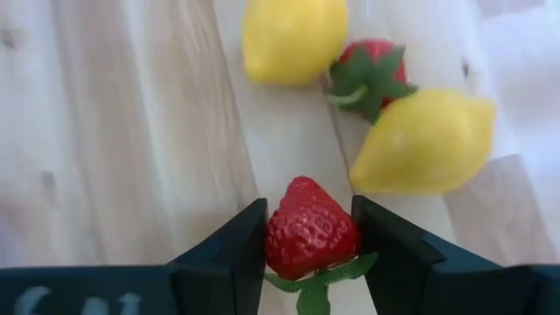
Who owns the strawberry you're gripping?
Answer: I can't tell from the photo.
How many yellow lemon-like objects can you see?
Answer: Two
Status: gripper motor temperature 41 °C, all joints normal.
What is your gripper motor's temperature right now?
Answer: 41 °C
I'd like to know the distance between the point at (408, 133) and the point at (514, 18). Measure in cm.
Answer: 11.6 centimetres.
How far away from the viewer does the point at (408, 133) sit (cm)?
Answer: 10.5 centimetres.
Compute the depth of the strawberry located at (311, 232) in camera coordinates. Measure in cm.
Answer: 8.3 centimetres.
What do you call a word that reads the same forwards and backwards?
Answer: A palindrome
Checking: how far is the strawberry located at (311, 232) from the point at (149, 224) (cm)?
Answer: 8.5 centimetres.
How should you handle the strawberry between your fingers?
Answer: Grip it lightly but steadily so it isn't squashed or dropped.
